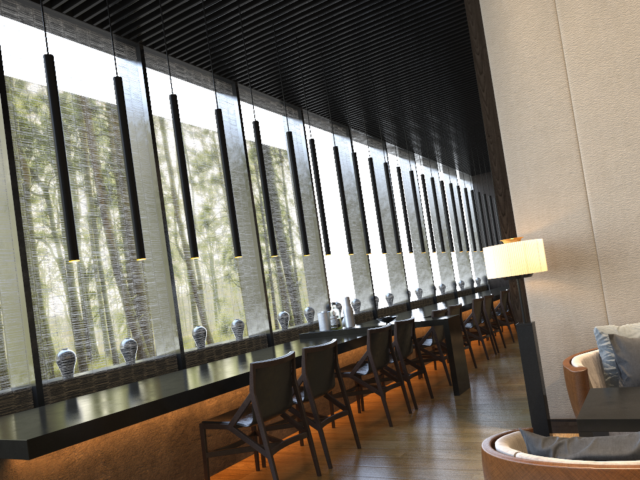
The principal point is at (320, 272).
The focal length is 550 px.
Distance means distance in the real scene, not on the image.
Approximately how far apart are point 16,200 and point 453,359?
4079 mm

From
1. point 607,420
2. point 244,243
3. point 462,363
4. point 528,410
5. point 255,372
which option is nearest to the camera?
point 607,420

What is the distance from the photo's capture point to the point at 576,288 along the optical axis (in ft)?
12.1

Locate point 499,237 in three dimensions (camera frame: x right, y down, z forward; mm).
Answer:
(5042, -985, 15581)

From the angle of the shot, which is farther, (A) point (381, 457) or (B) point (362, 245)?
(B) point (362, 245)

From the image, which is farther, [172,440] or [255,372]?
[172,440]

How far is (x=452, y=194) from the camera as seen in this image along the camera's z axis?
32.9ft

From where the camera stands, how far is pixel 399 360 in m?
5.27

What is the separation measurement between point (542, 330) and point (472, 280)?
35.8ft

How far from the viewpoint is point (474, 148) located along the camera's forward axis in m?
12.4

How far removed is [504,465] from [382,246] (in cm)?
551

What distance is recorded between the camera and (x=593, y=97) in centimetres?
361

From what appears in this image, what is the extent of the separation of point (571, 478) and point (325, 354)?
2554 millimetres

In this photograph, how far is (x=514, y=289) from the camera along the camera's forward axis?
3.89 metres

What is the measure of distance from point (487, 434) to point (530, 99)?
93.5 inches

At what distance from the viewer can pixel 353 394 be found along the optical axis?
4.84 m

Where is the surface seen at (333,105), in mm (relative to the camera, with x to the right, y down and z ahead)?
(201, -2507, 8283)

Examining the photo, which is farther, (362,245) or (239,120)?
(362,245)

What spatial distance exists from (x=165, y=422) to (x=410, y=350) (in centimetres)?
263

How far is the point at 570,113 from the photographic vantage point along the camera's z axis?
3.68m

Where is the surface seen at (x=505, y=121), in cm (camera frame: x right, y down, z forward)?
(131, -107, 390)

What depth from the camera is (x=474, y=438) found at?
155 inches

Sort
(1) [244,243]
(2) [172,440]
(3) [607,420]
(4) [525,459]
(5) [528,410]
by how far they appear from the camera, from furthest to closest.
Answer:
(1) [244,243]
(5) [528,410]
(2) [172,440]
(3) [607,420]
(4) [525,459]
